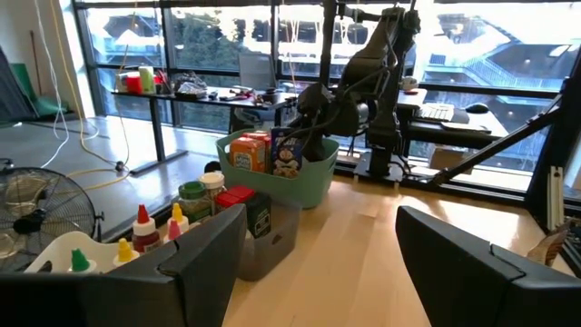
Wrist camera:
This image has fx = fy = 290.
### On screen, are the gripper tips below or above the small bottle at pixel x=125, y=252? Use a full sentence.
The gripper tips appear above the small bottle at pixel x=125, y=252 in the picture.

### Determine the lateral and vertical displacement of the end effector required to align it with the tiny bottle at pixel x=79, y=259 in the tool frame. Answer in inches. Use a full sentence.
The gripper should go 9.2 inches to the left and 5.5 inches down.

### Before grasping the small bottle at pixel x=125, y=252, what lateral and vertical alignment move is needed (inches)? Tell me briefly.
That's 7.8 inches to the left and 5.7 inches down.

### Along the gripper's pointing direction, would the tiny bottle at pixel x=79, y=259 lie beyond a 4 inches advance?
yes

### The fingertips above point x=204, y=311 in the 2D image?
Yes.

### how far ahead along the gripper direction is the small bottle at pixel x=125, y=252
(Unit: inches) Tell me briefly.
About 6.9 inches along the axis.

